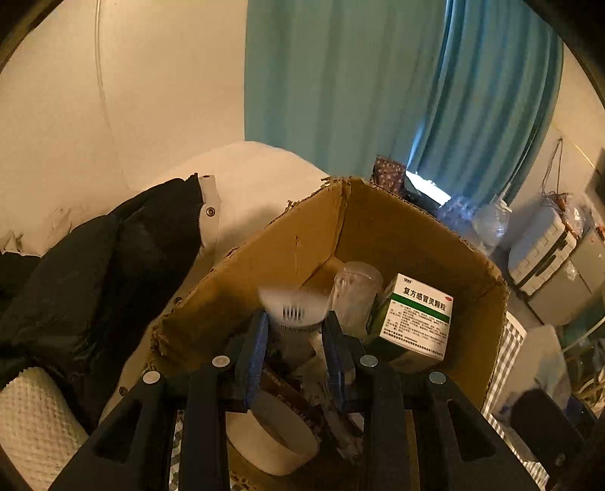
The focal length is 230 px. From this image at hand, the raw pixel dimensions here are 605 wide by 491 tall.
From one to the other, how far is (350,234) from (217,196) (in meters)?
0.250

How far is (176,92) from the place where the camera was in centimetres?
34.4

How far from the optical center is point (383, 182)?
4.588 feet

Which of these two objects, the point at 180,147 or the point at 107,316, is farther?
the point at 180,147

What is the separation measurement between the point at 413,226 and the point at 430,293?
0.241 feet

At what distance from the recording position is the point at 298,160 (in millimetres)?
529

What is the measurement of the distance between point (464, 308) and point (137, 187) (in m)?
0.620

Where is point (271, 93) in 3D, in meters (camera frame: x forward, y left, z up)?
(0.576, 0.069, 0.502)

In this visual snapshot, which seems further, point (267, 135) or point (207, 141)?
point (267, 135)

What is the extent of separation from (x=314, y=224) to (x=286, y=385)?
0.174 meters

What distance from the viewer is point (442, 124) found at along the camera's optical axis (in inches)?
52.80

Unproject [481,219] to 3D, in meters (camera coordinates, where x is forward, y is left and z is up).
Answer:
(1.060, -1.130, 0.236)

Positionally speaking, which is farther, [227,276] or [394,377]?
[227,276]

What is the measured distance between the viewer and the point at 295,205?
8.33 inches

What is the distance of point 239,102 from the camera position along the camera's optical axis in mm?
476

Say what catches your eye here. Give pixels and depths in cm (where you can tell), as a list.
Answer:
- blurred white toothpaste tube (293, 308): 11.6 cm
- open cardboard box (378, 227): 25.9 cm
- clear plastic cup (356, 291)
- green-and-white medicine box (416, 317): 19.9 cm
- white tape roll (272, 438)

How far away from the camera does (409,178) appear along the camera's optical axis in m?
1.593

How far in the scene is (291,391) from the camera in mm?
209
